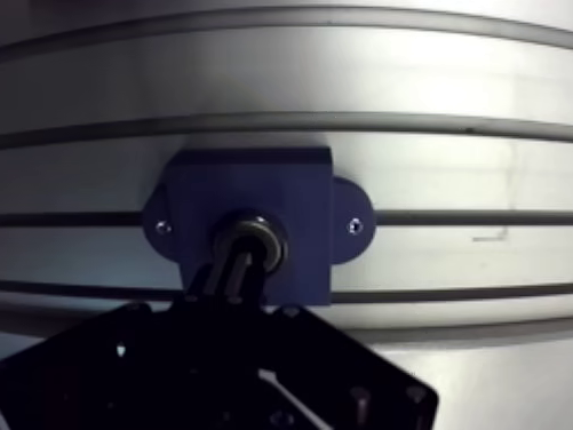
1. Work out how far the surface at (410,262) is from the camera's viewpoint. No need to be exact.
approx. 23 cm
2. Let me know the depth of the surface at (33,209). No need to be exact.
approx. 23 cm
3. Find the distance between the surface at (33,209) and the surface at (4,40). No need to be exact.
approx. 10 cm
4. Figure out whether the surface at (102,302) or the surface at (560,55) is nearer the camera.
the surface at (560,55)
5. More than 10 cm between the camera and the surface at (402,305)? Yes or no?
yes
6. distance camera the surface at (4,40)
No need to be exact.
approx. 19 cm
